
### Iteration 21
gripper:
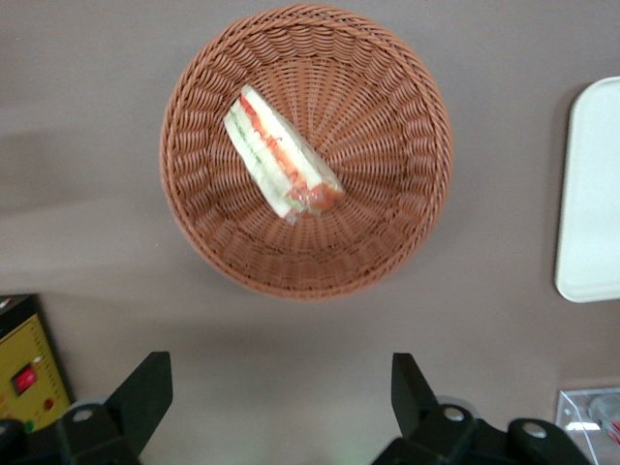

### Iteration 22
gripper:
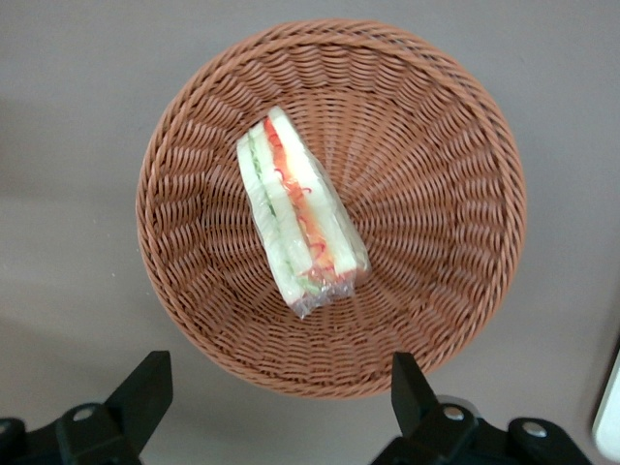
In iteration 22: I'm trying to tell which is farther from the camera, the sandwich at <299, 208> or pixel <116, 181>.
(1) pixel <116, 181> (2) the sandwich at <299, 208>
(1)
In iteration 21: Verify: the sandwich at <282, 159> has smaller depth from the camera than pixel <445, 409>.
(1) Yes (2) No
(2)
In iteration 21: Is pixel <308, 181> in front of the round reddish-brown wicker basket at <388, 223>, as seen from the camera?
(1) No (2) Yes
(2)
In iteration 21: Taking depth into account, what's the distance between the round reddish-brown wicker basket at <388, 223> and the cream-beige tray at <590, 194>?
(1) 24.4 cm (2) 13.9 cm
(1)
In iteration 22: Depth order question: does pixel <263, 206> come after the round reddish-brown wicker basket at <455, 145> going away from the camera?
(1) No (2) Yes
(1)
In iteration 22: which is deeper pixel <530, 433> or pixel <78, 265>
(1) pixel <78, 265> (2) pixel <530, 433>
(1)
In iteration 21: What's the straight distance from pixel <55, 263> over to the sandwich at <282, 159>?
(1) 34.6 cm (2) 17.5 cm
(1)
